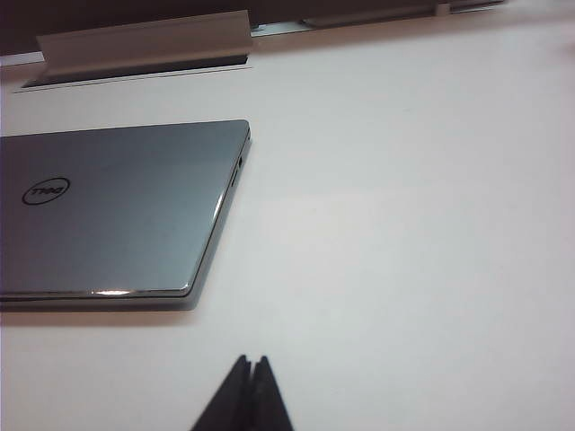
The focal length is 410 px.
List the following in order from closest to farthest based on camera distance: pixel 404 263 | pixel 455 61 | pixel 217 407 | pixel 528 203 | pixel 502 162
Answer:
pixel 217 407, pixel 404 263, pixel 528 203, pixel 502 162, pixel 455 61

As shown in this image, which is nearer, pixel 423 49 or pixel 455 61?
pixel 455 61

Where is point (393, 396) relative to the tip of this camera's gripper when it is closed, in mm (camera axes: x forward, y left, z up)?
(107, -59, -53)

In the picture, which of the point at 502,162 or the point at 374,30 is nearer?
the point at 502,162

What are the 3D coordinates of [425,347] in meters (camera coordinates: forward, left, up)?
(0.222, -0.072, -0.072)

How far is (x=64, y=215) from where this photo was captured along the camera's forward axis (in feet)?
1.074

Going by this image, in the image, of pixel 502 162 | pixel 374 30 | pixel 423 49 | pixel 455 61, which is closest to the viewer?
pixel 502 162

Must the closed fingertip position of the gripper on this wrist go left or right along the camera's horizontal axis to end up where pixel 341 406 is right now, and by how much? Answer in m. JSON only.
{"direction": "right", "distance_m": 0.033}

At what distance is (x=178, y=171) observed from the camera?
35.9cm

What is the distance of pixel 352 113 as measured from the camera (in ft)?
1.468

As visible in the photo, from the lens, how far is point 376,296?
0.251m

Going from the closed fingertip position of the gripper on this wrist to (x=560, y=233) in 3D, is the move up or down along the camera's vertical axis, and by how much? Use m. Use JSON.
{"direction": "up", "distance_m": 0.025}

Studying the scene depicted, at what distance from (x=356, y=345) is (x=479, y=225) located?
0.131 m

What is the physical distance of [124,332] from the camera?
0.253m

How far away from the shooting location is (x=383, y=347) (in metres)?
0.224

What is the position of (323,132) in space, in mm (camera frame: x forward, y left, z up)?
(422, -32, 85)

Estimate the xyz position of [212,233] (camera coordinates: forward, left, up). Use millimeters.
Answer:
(295, 58, -14)

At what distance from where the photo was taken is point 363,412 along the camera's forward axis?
0.653ft

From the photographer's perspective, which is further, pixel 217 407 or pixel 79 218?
pixel 79 218

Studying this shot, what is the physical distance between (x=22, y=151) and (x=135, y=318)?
10.96 inches

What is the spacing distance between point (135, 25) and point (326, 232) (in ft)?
1.879

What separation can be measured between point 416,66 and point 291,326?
41.4cm

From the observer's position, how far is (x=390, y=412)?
19.7 cm

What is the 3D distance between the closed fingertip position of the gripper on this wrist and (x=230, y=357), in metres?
0.144

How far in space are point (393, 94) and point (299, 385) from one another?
14.25 inches

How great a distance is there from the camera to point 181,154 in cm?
38.1

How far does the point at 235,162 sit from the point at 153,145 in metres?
0.097
